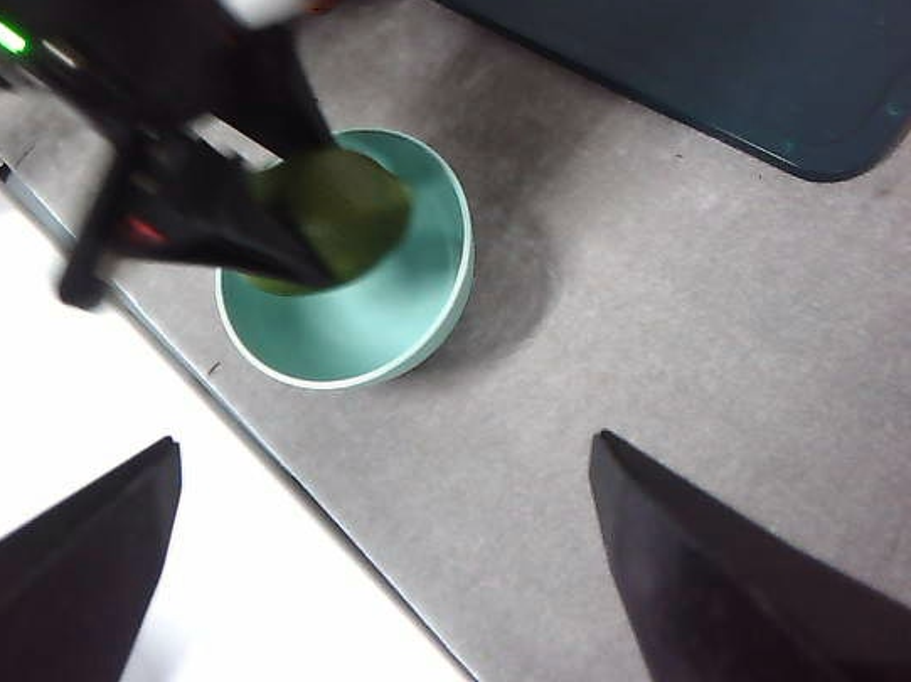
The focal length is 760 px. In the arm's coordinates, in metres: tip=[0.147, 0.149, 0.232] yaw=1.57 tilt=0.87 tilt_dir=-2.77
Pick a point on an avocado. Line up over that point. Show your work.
Avocado: pixel (334, 211)
Where the gripper would land: (593, 552)
Error right in the image ≈ -0.062 m
Error up in the image ≈ 0.108 m
Image right, in the arm's axes = (cos(yaw), sin(yaw)) = (cos(1.57), sin(1.57)) = (0.001, 1.000)
Image up, in the arm's axes = (-sin(yaw), cos(yaw)) = (-1.000, 0.001)
Move = error right × image right + error up × image up = -0.062 × (0.001, 1.000) + 0.108 × (-1.000, 0.001) = (-0.108, -0.062) m
Goal = tip + move = (0.147, 0.149) + (-0.108, -0.062) = (0.039, 0.087) m
Length of the move = √((-0.108)² + (-0.062)²) = 0.125 m
Lined up already (within 0.02 m)? 0.125 ≥ 0.02, so no
